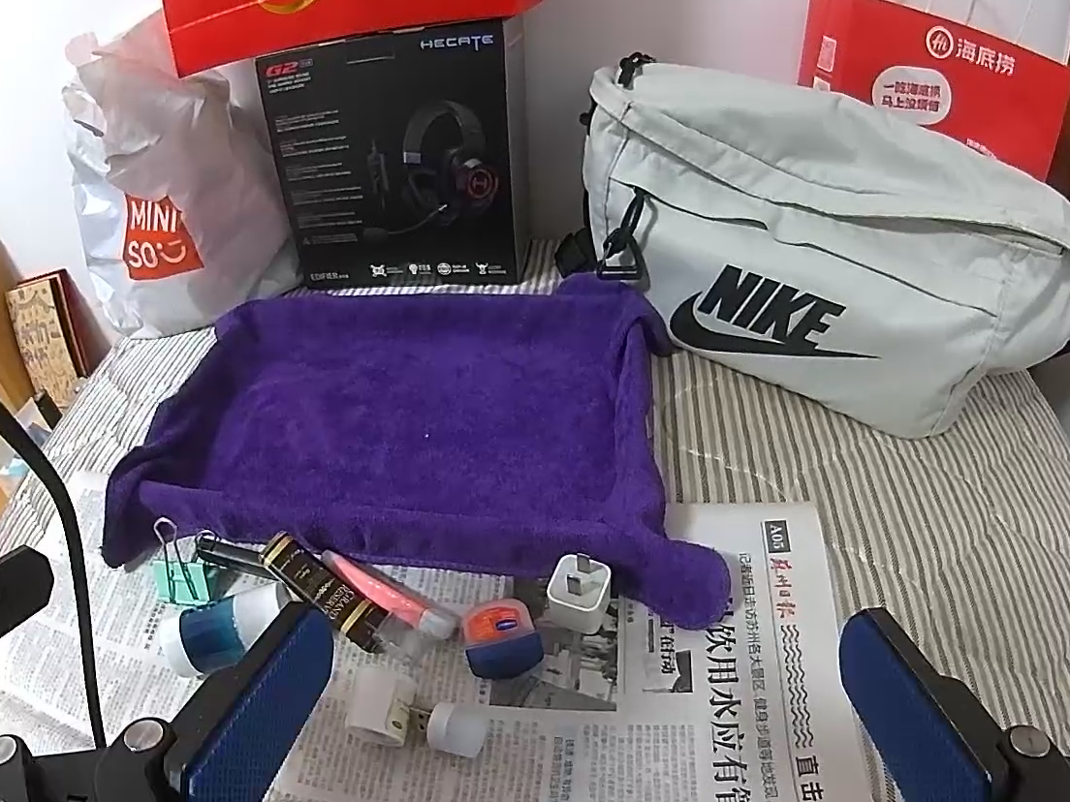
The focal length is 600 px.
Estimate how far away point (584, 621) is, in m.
0.275
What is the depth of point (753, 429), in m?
0.385
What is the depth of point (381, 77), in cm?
37.2
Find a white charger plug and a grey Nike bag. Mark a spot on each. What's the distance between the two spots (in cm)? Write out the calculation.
White charger plug: pixel (580, 591), depth ~ 27.0 cm
Grey Nike bag: pixel (847, 255), depth ~ 32.7 cm
Offset across the image ~ 24.4 cm
Depth offset = 32.7 - 27.0 = 5.7 cm
Distance = sqrt(offset across the image**2 + depth offset**2) = sqrt(24.4**2 + 5.7**2) = 25.1 cm
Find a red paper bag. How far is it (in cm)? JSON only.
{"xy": [952, 69], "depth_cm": 33.1}
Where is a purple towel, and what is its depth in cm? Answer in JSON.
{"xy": [420, 417], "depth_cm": 38.7}
